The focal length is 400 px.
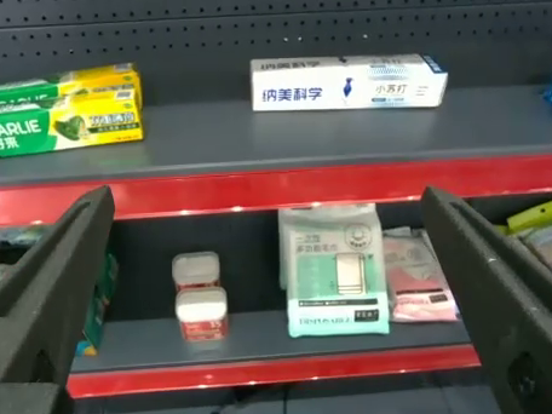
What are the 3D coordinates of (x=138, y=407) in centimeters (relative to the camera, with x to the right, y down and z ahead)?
(-34.0, 49.6, 94.9)

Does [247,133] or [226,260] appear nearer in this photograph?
[247,133]

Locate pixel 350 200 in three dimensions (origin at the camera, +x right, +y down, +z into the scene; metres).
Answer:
(0.072, -0.006, 0.401)

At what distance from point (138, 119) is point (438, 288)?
0.609 meters

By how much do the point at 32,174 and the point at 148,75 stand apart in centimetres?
24.4

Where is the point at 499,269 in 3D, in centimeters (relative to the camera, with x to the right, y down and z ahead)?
(5.0, 1.4, 9.5)

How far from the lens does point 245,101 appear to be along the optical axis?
0.488 meters

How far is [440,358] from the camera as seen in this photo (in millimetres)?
713

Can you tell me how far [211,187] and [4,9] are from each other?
0.441 meters

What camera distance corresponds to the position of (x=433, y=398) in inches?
40.79

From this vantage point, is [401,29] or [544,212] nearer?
[401,29]

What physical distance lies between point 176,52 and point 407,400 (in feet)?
3.163

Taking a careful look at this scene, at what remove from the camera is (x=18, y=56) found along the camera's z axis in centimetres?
57.0

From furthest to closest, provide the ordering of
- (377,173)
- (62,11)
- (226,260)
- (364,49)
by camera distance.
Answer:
(226,260) → (364,49) → (62,11) → (377,173)

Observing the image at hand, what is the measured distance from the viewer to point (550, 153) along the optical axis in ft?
1.354

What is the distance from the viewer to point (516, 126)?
44.7 centimetres

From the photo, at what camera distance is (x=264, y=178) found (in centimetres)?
38.5

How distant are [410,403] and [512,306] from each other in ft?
3.562

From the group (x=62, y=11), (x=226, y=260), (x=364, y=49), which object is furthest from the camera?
(x=226, y=260)

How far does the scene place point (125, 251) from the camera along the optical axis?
811mm

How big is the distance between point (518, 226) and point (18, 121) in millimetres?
948

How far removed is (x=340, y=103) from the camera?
0.467m
